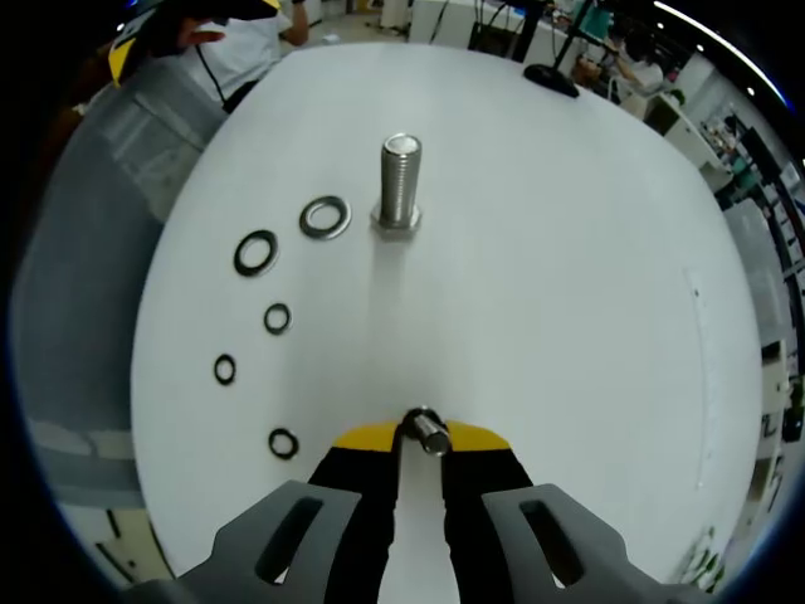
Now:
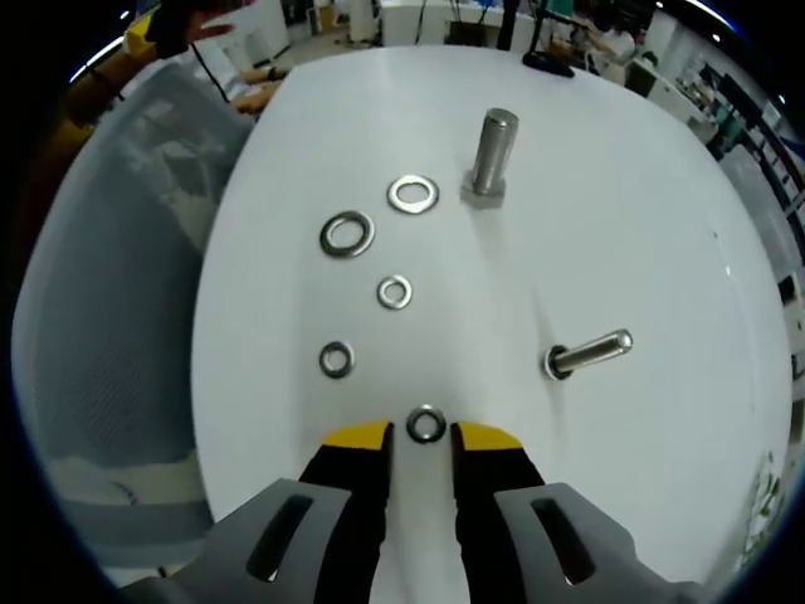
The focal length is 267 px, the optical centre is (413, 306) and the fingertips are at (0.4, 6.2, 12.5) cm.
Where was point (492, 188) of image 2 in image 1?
[401, 220]
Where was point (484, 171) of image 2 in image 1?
[391, 203]
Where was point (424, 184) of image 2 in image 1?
[340, 207]
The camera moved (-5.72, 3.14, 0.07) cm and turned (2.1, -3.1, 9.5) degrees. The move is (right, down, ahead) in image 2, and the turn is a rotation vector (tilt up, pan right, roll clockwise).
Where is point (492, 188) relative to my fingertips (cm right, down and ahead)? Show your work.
Same point in image 1: (401, 220)
Lens distortion: too large to triangulate
Estimated depth ≈ 15.3 cm
Right of the camera ≈ 5.1 cm
Down from the camera ≈ -7.6 cm
Offset = (right, down, depth) - fingertips = (5.1, -7.6, 15.3) - (0.4, 6.2, 12.5) = (4.7, -13.8, 2.8) cm
Between the fingers? no
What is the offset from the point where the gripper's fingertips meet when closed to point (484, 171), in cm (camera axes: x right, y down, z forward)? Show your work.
Same point in image 1: (391, 203)
Lens distortion: too large to triangulate
Estimated depth ≈ 14.3 cm
Right of the camera ≈ 4.3 cm
Down from the camera ≈ -8.2 cm
Offset = (right, down, depth) - fingertips = (4.3, -8.2, 14.3) - (0.4, 6.2, 12.5) = (3.9, -14.4, 1.8) cm
Between the fingers? no
